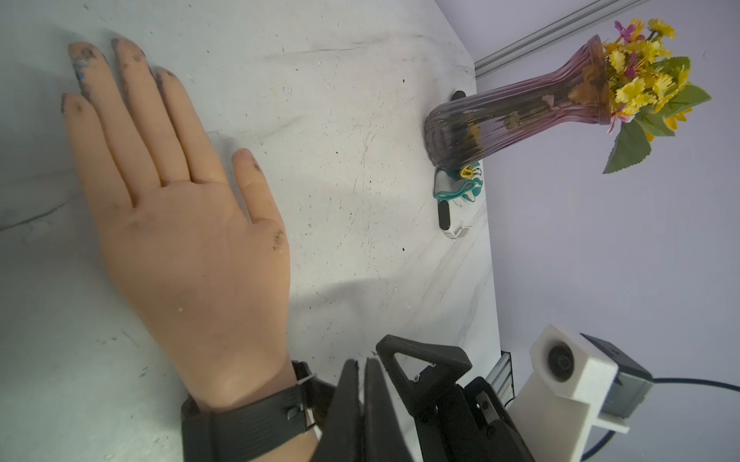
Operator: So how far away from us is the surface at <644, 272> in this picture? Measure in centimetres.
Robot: Depth: 53.0 centimetres.
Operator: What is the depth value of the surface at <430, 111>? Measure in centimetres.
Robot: Estimated at 45.1 centimetres.
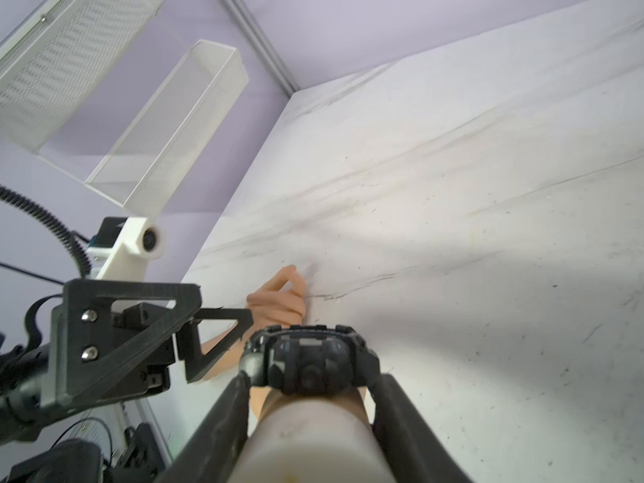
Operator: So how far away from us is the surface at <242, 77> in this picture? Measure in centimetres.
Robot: Depth: 51.2 centimetres.
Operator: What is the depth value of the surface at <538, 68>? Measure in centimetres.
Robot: Estimated at 33.7 centimetres.
